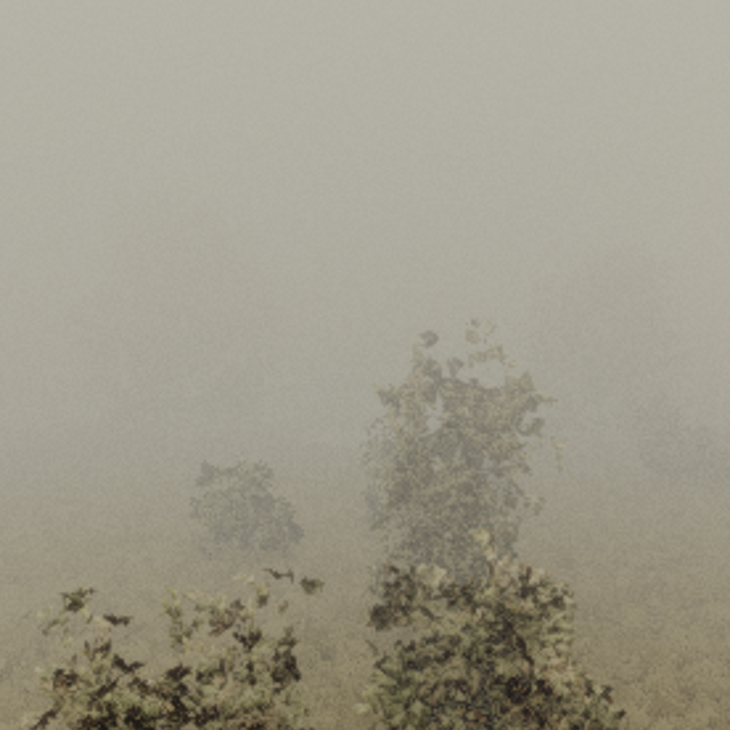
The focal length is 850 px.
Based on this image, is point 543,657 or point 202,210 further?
point 202,210

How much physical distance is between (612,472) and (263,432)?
3368cm

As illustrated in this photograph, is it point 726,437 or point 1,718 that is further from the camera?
point 726,437

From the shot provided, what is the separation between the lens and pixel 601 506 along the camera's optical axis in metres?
33.8

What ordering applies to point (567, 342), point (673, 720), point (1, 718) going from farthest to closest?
point (567, 342) → point (1, 718) → point (673, 720)

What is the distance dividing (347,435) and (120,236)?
26.0 meters

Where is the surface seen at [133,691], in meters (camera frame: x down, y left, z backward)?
(2.90, 1.96, -8.24)

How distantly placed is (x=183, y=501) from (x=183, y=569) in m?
12.1

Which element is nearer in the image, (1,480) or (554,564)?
(554,564)

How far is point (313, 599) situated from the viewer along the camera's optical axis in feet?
72.9

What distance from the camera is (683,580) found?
22.2 m

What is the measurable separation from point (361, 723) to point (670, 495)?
87.9ft

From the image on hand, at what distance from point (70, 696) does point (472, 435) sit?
12.2m

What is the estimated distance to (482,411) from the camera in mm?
18845

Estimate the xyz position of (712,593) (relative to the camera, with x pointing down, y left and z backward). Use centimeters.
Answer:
(626, -948, -2199)

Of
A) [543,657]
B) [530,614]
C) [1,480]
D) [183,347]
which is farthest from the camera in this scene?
[183,347]

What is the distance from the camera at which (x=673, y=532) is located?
30118mm
